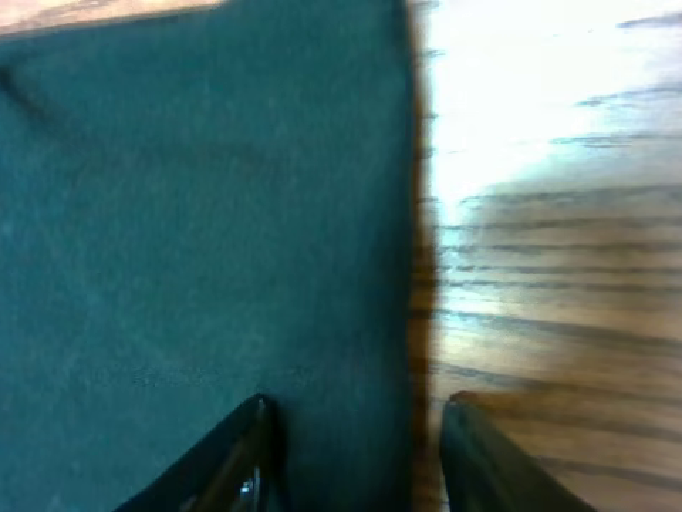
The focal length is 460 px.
the black garment located at (158, 161) left/right of gripper: left
camera range to the black garment located at (158, 161) (metres): 0.11
the black garment located at (158, 161) vertical offset from gripper line, gripper frame (metres): up 0.04
